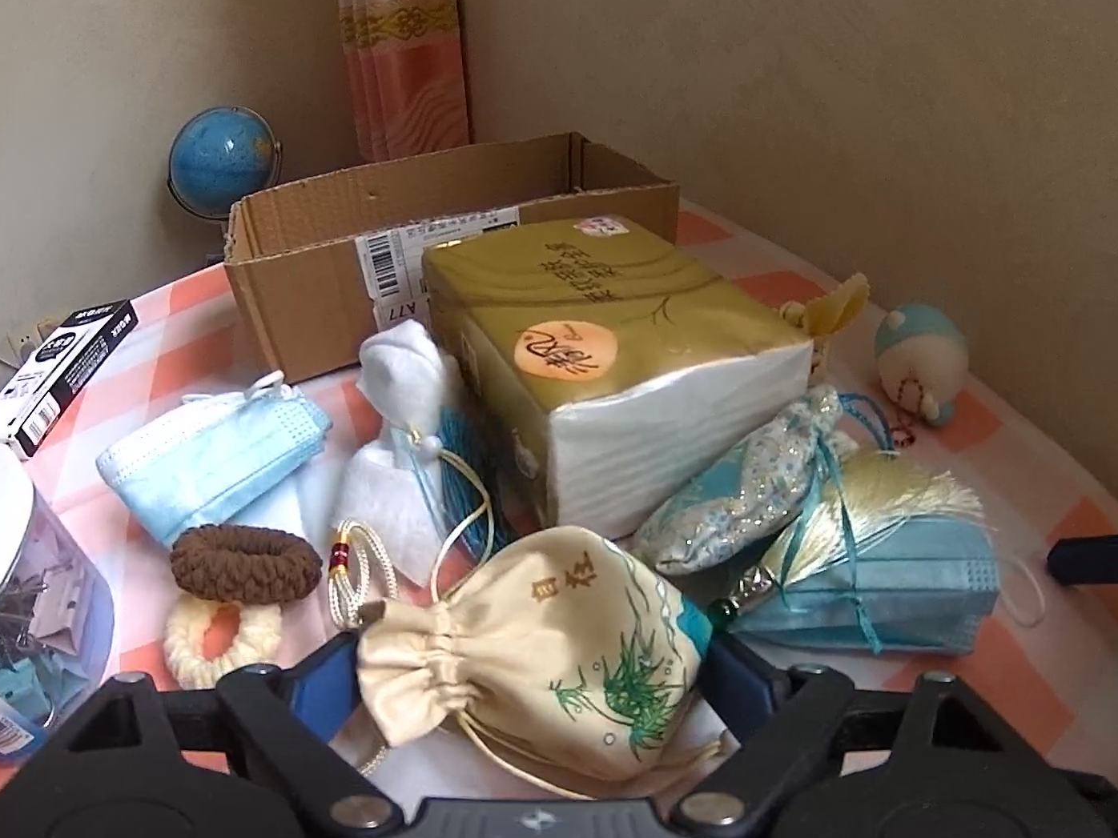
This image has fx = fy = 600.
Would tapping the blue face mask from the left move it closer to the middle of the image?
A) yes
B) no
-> A) yes
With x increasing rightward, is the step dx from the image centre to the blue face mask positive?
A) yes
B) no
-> B) no
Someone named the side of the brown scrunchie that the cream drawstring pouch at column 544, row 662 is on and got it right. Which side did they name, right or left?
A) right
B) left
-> A) right
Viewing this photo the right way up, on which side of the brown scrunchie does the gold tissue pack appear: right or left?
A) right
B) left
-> A) right
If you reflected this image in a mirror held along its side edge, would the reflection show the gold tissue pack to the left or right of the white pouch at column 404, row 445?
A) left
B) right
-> A) left
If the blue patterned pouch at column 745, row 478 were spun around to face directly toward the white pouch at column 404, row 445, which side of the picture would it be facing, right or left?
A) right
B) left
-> B) left
